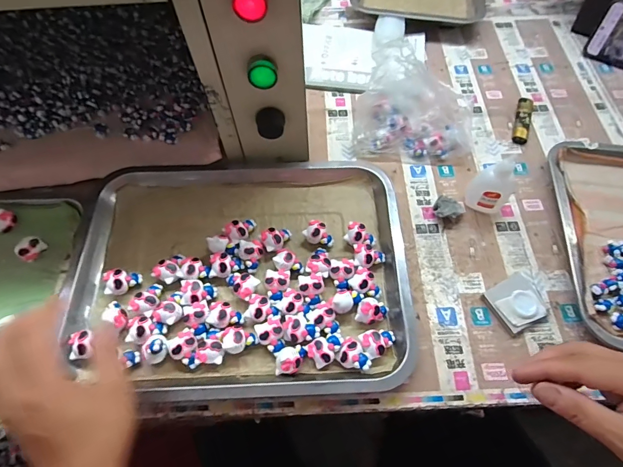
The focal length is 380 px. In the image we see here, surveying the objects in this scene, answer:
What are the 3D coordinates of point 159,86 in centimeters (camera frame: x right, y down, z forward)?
(-20.9, -20.3, 53.0)

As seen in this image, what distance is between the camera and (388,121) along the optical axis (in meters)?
0.497

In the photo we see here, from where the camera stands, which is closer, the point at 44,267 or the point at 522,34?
the point at 44,267

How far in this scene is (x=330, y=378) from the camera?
1.171 ft

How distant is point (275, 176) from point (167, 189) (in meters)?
0.127

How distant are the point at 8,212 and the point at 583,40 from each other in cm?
79.4

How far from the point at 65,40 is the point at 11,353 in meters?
0.466

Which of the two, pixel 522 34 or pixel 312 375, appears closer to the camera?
pixel 312 375

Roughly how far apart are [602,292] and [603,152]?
0.186 m

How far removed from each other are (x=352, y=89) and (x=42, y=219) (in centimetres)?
42.5

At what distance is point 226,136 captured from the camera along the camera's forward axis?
440 millimetres

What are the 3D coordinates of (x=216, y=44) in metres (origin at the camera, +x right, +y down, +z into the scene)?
(-0.085, -0.169, 0.341)

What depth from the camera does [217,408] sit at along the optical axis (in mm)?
350

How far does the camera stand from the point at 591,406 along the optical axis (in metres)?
0.258

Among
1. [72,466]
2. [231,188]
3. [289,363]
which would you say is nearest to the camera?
[72,466]

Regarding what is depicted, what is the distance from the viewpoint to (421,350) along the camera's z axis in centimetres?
37.3

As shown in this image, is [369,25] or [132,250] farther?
[369,25]

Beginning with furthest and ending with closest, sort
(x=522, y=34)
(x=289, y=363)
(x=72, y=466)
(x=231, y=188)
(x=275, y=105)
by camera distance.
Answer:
1. (x=522, y=34)
2. (x=231, y=188)
3. (x=275, y=105)
4. (x=289, y=363)
5. (x=72, y=466)

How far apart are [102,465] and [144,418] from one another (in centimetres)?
7.8

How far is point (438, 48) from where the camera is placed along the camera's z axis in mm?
577

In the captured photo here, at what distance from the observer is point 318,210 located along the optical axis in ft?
1.476

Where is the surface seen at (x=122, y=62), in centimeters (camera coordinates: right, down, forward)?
(-26.2, -23.8, 53.6)

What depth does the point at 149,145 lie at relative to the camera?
0.483 meters
